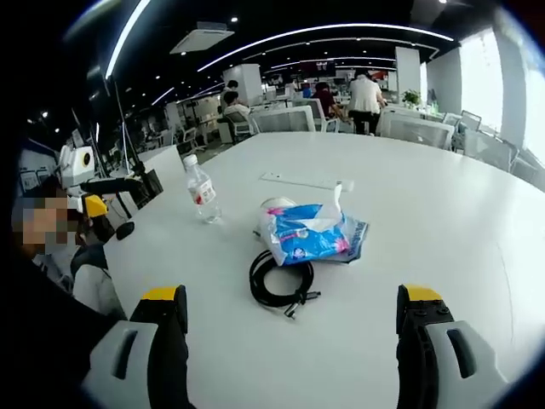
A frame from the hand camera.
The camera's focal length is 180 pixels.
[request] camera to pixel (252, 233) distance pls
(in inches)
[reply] 15.6in
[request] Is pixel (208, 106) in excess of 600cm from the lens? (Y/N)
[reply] N
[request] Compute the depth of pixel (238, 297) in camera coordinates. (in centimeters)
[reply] 27.3cm
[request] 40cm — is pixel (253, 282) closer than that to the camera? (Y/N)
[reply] Y
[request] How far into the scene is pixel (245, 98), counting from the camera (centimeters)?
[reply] 436.5cm
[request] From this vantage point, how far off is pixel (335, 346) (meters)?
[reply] 0.189m
